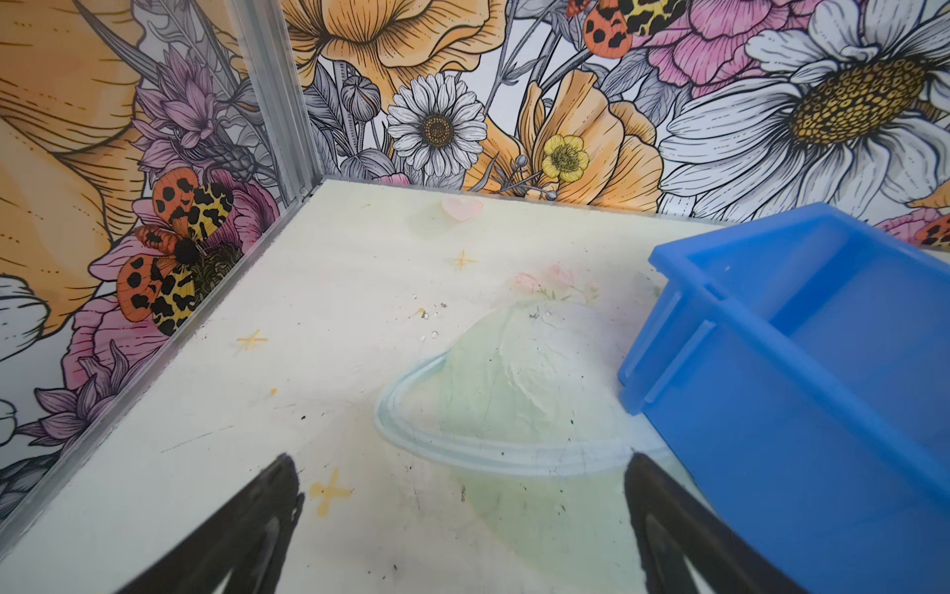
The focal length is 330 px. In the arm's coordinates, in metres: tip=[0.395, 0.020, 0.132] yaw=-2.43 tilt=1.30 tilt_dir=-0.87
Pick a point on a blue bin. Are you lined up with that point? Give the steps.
Blue bin: at (786, 370)
Spot straight below the gripper: (452, 573)
Gap right in the picture ≈ 0.135 m
Gap up in the picture ≈ 0.043 m
Picture right, in the arm's axes = (cos(yaw), sin(yaw)) = (cos(-2.43), sin(-2.43)) = (-0.757, -0.653)
Picture up, in the arm's axes = (-sin(yaw), cos(yaw)) = (0.653, -0.757)
Move = gap right × picture right + gap up × picture up = 0.135 × (-0.757, -0.653) + 0.043 × (0.653, -0.757) = (-0.074, -0.121) m
Target = tip + move = (0.395, 0.020) + (-0.074, -0.121) = (0.321, -0.101) m
Length of the move = √((-0.074)² + (-0.121)²) = 0.142 m
Lined up (within 0.02 m)? 0.142 ≥ 0.02, so no
